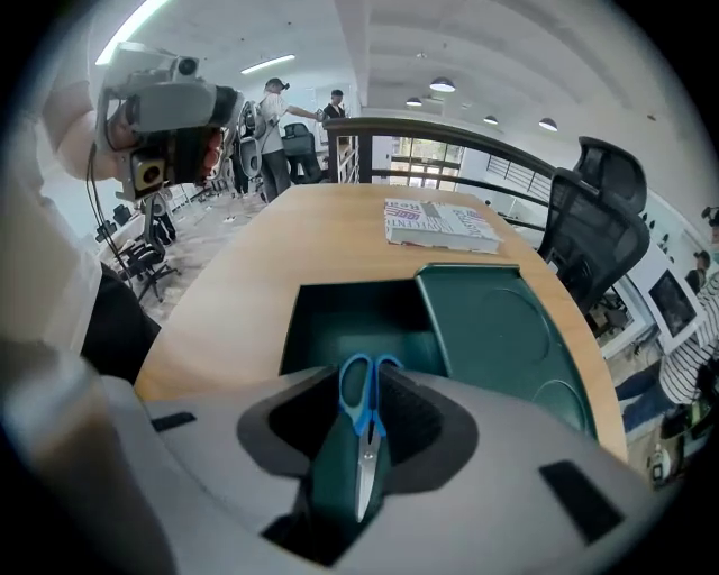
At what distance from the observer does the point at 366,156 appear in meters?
0.664

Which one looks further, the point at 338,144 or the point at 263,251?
the point at 338,144

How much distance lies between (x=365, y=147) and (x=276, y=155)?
1592 mm

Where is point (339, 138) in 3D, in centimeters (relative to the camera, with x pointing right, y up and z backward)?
(-8.9, 65.3, -62.5)

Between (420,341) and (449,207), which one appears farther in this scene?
(449,207)

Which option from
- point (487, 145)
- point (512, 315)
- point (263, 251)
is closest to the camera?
point (512, 315)

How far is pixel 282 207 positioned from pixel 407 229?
39.7cm

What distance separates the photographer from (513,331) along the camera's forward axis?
11.5 centimetres

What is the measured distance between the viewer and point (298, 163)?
6.038 feet

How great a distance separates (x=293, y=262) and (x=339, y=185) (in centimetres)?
48.3

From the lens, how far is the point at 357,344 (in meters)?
0.177

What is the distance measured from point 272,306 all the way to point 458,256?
0.332 m

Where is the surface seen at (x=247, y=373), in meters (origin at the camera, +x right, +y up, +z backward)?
(-0.124, -0.100, -0.155)

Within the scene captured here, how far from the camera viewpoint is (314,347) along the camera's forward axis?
175mm

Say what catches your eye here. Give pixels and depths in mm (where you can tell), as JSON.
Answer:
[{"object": "blue handles", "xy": [361, 382], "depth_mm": 151}, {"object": "open dark green box", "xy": [338, 321], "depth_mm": 195}, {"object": "scissors", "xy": [363, 421]}, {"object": "flat green lid", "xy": [504, 336], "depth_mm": 113}]

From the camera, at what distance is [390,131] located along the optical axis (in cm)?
57.5

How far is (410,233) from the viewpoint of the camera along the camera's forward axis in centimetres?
30.3

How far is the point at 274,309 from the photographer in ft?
0.709
